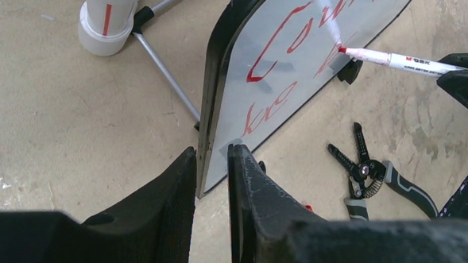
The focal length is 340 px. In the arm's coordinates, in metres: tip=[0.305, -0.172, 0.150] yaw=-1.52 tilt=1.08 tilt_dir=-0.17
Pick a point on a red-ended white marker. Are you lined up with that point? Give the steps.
Red-ended white marker: at (404, 63)
Spot straight below the gripper: (215, 150)
Offset right in the image ≈ 0.135 m
Offset up in the image ≈ 0.059 m
Image right, in the arm's axes = (cos(yaw), sin(yaw)) = (cos(-1.52), sin(-1.52)) = (0.051, -0.999)
Image up, in the arm's axes = (-sin(yaw), cos(yaw)) = (0.999, 0.051)
Move = offset right × image right + offset up × image up = 0.135 × (0.051, -0.999) + 0.059 × (0.999, 0.051) = (0.066, -0.132) m
Goal = tip + move = (0.305, -0.172) + (0.066, -0.132) = (0.371, -0.304) m
Distance to move = √(0.066² + (-0.132)²) = 0.148 m
Lined up (within 0.02 m)? 0.148 ≥ 0.02, so no
